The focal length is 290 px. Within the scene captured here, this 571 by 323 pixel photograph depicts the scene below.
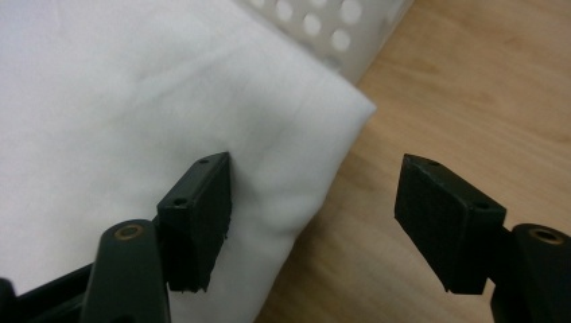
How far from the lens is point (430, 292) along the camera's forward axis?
0.412 ft

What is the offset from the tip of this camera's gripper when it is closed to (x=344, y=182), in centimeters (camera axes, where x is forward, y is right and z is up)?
(3.1, 2.0, -0.4)

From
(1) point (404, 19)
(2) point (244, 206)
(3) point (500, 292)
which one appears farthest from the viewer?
(1) point (404, 19)

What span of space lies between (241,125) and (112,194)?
0.051 meters

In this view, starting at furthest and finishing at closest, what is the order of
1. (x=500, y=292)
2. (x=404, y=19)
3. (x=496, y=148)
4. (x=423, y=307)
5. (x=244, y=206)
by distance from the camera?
1. (x=404, y=19)
2. (x=496, y=148)
3. (x=423, y=307)
4. (x=244, y=206)
5. (x=500, y=292)

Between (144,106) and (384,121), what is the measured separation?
0.119 m

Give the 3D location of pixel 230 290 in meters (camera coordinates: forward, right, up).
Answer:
(0.091, -0.017, -0.040)

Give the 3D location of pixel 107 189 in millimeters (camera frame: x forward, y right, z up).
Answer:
(101, -62, -10)

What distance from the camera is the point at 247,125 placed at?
96 millimetres

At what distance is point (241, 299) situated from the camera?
3.60 inches

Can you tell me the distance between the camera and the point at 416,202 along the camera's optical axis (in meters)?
0.088

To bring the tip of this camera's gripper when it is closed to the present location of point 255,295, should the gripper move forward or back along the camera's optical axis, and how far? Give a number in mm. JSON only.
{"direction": "back", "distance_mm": 20}

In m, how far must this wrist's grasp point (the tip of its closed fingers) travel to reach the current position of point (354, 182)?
0.041

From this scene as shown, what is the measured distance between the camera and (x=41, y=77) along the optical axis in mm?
121

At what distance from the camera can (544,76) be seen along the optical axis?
18.9 centimetres

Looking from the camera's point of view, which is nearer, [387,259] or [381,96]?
[387,259]

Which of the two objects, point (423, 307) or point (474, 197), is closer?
point (474, 197)

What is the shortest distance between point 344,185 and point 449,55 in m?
0.120

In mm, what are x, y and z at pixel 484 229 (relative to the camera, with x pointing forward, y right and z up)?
(67, 46, -16)

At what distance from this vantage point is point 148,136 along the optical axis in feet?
0.341

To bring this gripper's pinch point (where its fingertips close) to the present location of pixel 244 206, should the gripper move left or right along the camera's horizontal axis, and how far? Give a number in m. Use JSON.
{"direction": "left", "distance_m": 0.022}

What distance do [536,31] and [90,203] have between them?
0.288 m

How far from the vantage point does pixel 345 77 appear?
0.484 feet

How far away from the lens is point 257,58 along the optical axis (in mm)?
99

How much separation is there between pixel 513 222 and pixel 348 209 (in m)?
0.084

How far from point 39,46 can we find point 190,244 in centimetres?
12.8
